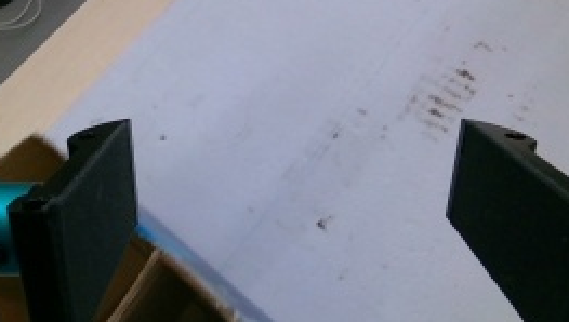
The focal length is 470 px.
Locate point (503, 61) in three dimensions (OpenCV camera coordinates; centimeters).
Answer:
(19.0, -8.7, 41.8)

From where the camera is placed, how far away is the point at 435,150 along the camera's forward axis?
0.396m

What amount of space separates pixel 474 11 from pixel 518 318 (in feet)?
0.863

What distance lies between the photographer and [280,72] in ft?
1.389

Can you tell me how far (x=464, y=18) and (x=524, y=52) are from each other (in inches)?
2.36

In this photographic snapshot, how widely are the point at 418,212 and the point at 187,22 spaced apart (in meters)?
0.273

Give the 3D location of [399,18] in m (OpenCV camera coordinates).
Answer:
(0.105, -0.132, 0.436)

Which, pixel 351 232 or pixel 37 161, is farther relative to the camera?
pixel 351 232

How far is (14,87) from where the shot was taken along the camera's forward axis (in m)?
0.446

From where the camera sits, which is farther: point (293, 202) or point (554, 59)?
point (554, 59)

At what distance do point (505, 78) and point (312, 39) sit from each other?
170 millimetres

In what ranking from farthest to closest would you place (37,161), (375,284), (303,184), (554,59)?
(554,59) → (303,184) → (375,284) → (37,161)

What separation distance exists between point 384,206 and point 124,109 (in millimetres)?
242

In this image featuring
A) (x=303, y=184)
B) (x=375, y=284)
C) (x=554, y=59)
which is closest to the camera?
(x=375, y=284)

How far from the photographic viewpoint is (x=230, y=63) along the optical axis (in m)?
0.428

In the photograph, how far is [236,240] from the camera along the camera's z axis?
14.90 inches

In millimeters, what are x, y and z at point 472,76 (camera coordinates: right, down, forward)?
(162, -74, 415)

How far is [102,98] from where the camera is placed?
42.2 centimetres

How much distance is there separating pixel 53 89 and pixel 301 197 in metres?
0.266

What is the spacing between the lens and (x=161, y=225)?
38.0 cm

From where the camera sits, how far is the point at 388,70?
0.420 m

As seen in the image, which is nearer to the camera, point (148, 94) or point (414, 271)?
point (414, 271)

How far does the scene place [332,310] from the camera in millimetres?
361
